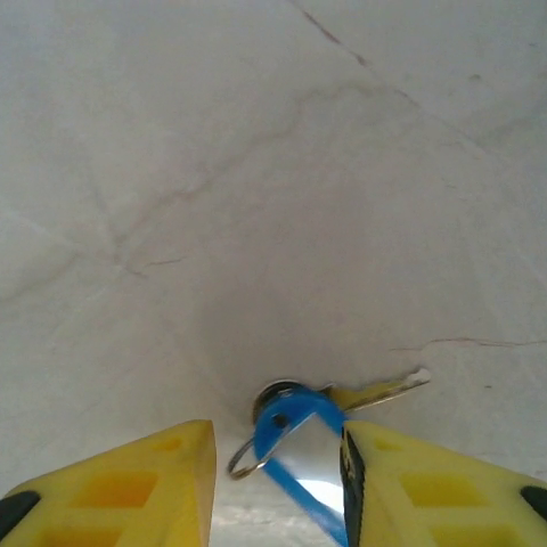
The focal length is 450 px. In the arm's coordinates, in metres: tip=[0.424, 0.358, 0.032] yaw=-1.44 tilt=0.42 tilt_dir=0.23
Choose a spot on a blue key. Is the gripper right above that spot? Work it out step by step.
Blue key: at (296, 438)
Spot straight below the gripper: (279, 428)
Offset right in the image ≈ 0.004 m
Offset up in the image ≈ -0.003 m
Image right, in the arm's axes = (cos(yaw), sin(yaw)) = (cos(-1.44), sin(-1.44)) = (0.130, -0.991)
Image up, in the arm's axes = (-sin(yaw), cos(yaw)) = (0.991, 0.130)
Move = offset right × image right + offset up × image up = 0.004 × (0.130, -0.991) + (-0.003) × (0.991, 0.130) = (-0.002, -0.004) m
Goal = tip + move = (0.424, 0.358) + (-0.002, -0.004) = (0.422, 0.354) m
Distance to move = √((-0.002)² + (-0.004)²) = 0.004 m
Lined up (within 0.02 m)? 0.004 < 0.02, so yes
